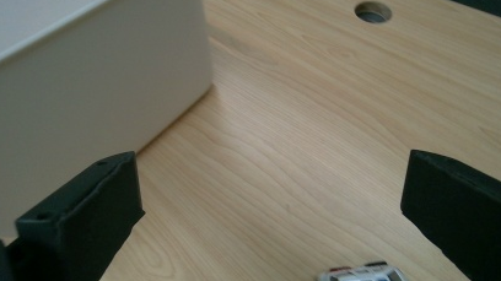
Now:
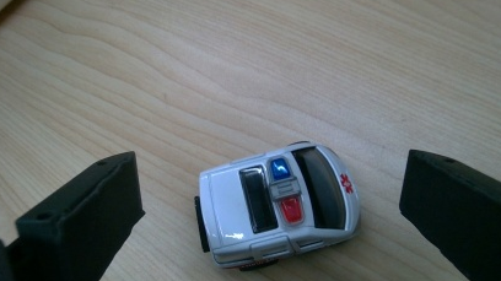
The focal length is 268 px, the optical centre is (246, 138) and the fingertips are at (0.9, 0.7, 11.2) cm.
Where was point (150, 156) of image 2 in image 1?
[279, 247]
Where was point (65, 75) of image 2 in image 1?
[218, 176]
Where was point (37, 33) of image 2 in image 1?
[196, 139]
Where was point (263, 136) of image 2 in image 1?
[352, 248]
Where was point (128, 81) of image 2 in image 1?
[262, 190]
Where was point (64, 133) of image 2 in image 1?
[219, 219]
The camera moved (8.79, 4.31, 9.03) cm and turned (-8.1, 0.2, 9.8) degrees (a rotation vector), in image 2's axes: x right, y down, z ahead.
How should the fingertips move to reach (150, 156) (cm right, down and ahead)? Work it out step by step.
Same point in image 1: (279, 247)
Lens distortion: small
Without the rotation = (279, 247) rotated by (8.1, -0.2, -9.8) degrees = (291, 198)
Shift in x = 291 - 150 = 141 px
Pixels from centre = 291 - 246 = 45 px
Depth = (focal length × move right - pixels from centre × move ahead) / shift = (268 × 8.79 - 45 × 9.03) / 141 = (2355.72 - 406.35) / 141 = 1949.37 / 141 = 13.8 cm
Right of the camera = (x - centre x) × depth / focal length = (150 - 246) × 13.8 / 268 = -4.9 cm
Down from the camera = (y - centre y) × depth / focal length = (156 - 138) × 13.8 / 268 = 0.9 cm
From the fingertips = (right, down, depth) - fingertips = (-4.9, 0.9, 13.8) - (0.9, 0.7, 11.2) = (-5.8, 0.2, 2.6) cm
Between the fingers? no
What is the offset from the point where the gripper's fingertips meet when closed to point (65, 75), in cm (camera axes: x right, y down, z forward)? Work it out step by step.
Same point in image 1: (218, 176)
Lens distortion: small
Without the rotation = (218, 176) rotated by (8.1, -0.2, -9.8) degrees = (221, 142)
Shift in x = 221 - 65 = 156 px
Pixels from centre = 221 - 246 = -25 px
Depth = (focal length × move right - pixels from centre × move ahead) / shift = (268 × 8.79 - (-25) × 9.03) / 156 = (2355.72 - (-225.75)) / 156 = 2581.47 / 156 = 16.5 cm
Right of the camera = (x - centre x) × depth / focal length = (65 - 246) × 16.5 / 268 = -11.1 cm
Down from the camera = (y - centre y) × depth / focal length = (75 - 138) × 16.5 / 268 = -3.9 cm
From the fingertips = (right, down, depth) - fingertips = (-11.1, -3.9, 16.5) - (0.9, 0.7, 11.2) = (-12.0, -4.6, 5.3) cm
Between the fingers? no
